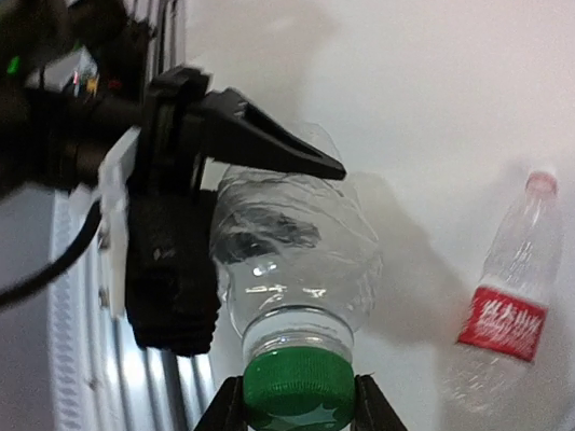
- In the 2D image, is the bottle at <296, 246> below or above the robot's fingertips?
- Above.
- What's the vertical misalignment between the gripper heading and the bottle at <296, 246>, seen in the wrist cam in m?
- 0.021 metres up.
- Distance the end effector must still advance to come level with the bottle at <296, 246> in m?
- 0.046 metres.
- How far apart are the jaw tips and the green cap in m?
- 0.018 metres.
